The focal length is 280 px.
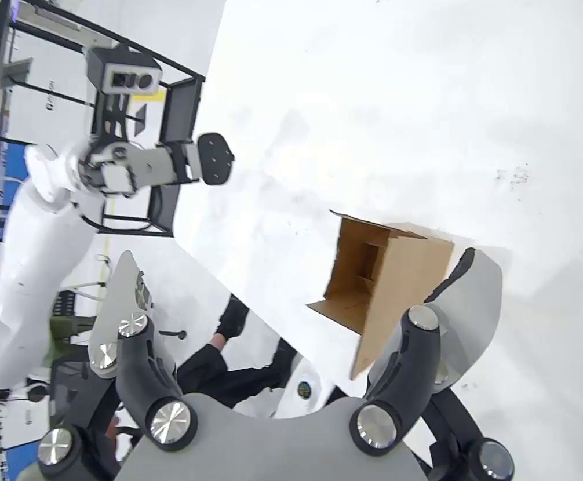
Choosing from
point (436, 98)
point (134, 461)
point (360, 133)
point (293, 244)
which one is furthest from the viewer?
point (293, 244)

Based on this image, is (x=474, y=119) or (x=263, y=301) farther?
(x=263, y=301)

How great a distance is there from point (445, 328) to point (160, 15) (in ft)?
10.92

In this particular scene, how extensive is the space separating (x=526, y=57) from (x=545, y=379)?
27.8 centimetres

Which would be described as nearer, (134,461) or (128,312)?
(134,461)

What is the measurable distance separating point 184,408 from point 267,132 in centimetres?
46.7

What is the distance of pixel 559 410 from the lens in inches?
8.33

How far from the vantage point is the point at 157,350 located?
3.23 inches

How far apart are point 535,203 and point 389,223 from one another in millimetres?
135

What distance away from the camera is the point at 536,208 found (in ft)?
0.76

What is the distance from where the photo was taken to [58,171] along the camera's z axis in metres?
0.31

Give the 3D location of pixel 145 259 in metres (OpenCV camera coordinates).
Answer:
(-1.356, 0.180, 2.451)

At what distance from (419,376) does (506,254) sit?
0.772 feet

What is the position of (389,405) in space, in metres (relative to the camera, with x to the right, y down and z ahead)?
(0.021, 0.037, 0.063)

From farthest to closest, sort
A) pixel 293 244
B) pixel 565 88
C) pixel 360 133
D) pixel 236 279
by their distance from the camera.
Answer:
pixel 236 279 → pixel 293 244 → pixel 360 133 → pixel 565 88

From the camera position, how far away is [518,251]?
238 mm

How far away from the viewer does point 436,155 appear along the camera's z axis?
0.29 metres

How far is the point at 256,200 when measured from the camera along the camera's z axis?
486 millimetres

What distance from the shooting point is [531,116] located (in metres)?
0.23

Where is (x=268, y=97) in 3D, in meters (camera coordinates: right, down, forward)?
(-0.050, -0.247, 0.474)

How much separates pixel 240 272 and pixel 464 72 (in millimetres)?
427

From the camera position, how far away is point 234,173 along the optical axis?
1.752ft

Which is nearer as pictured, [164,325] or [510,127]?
[510,127]
